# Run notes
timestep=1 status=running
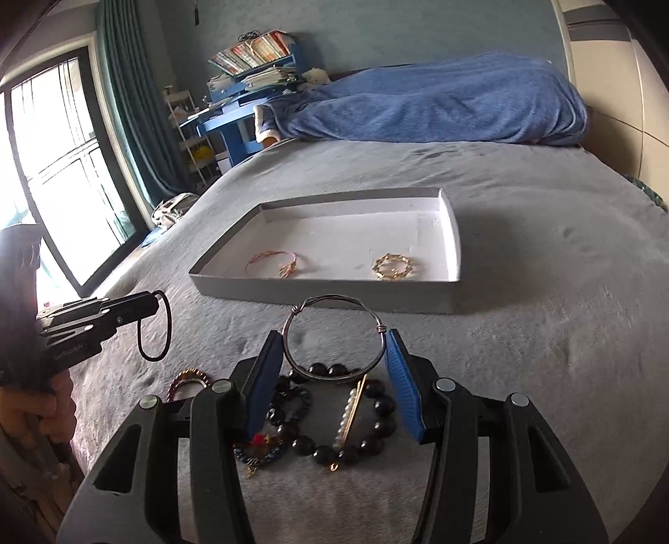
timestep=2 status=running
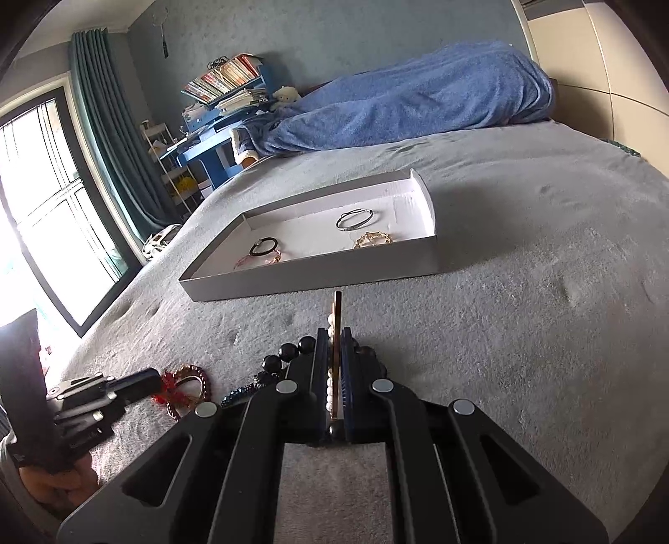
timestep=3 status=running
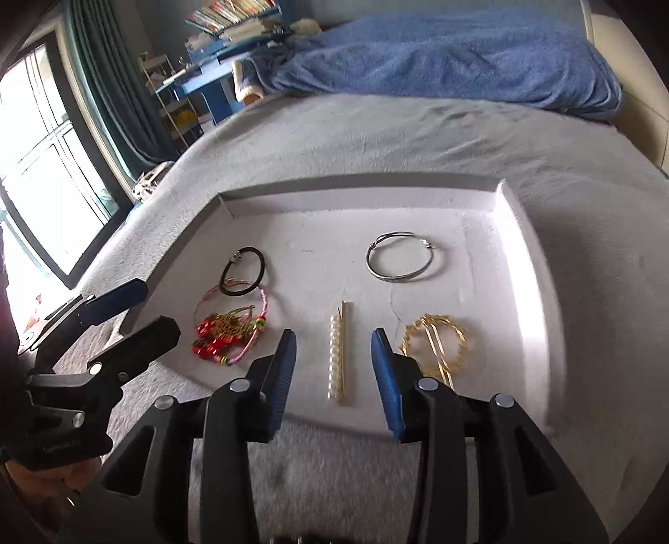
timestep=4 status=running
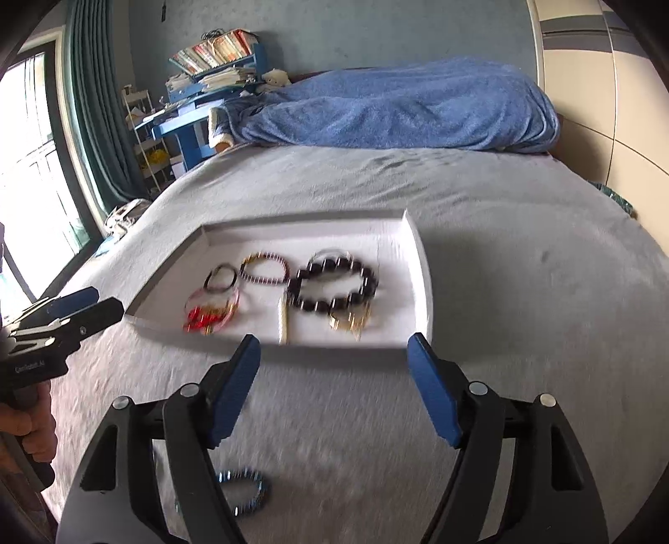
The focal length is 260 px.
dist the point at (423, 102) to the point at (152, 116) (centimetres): 148
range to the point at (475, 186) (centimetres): 44
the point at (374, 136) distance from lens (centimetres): 79
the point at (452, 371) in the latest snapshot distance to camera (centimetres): 8
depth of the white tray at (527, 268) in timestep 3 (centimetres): 13
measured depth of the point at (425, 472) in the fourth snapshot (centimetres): 11
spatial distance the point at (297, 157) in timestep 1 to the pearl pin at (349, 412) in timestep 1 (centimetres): 84
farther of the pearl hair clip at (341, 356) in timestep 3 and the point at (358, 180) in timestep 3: point at (358, 180) in timestep 3
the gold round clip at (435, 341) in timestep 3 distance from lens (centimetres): 14
